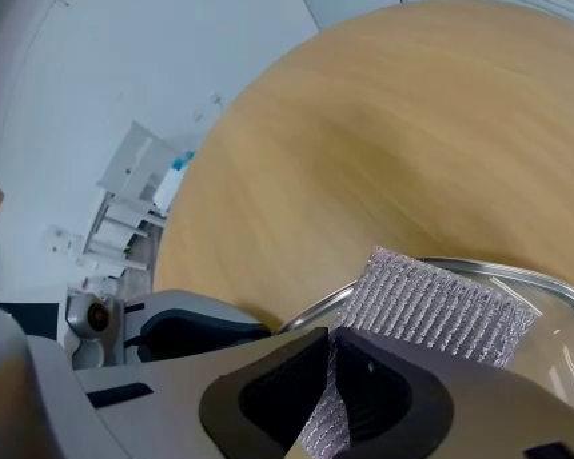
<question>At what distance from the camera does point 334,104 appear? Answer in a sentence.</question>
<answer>From the lens, point 334,104 is about 8.9 in away.</answer>
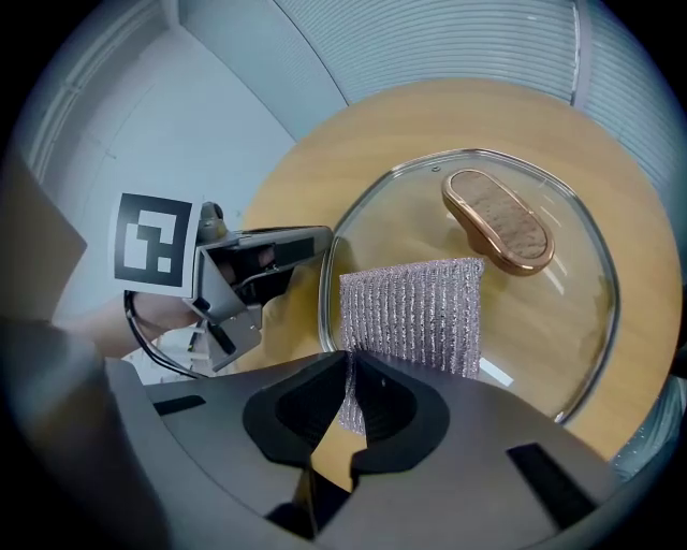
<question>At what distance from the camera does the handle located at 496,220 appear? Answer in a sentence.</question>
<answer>From the lens, the handle located at 496,220 is about 2.4 in away.</answer>
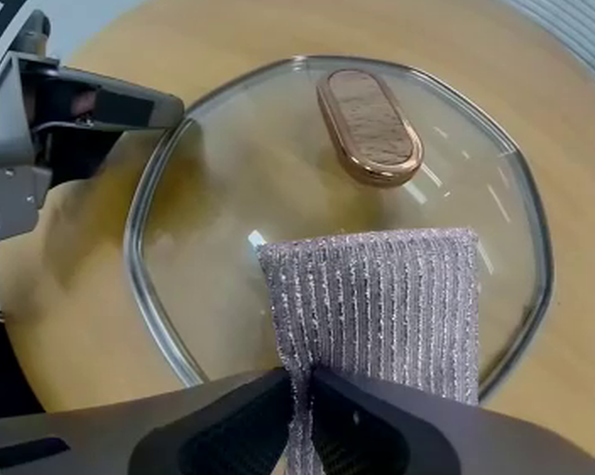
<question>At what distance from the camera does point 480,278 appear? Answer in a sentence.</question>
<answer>From the lens, point 480,278 is about 5.6 in away.</answer>
